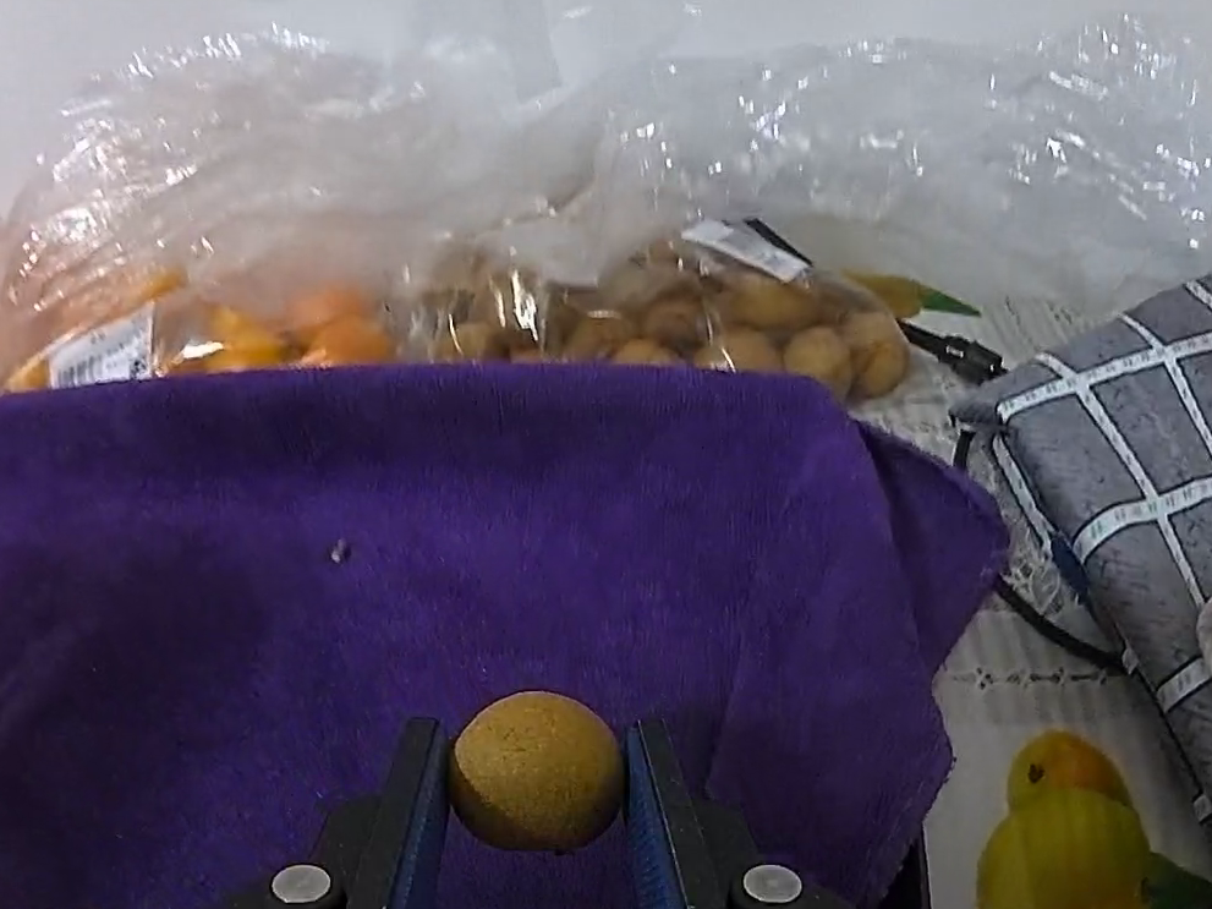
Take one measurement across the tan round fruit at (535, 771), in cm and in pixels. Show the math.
Physical span ~ 2.5 cm
Edges: (534, 850), (538, 691)
Span in the image = sqrt((538 - 534)**2 + (850 - 691)**2) = 159 px
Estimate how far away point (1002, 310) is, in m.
0.235
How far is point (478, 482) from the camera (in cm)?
19.6
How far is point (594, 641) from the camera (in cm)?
17.2
